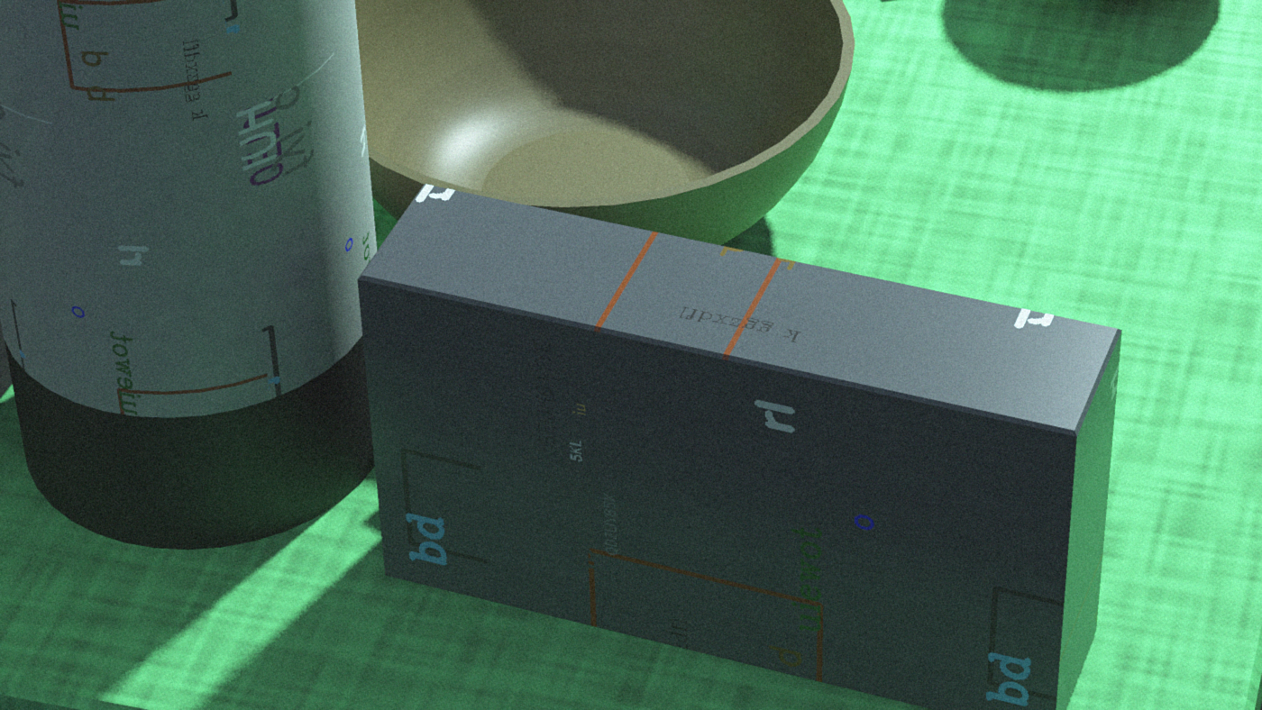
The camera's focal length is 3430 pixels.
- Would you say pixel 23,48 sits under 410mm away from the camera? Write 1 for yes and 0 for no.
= 0
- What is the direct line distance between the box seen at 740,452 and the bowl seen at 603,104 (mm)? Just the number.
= 218
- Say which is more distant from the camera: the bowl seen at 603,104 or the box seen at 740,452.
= bowl
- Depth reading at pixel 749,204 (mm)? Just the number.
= 827
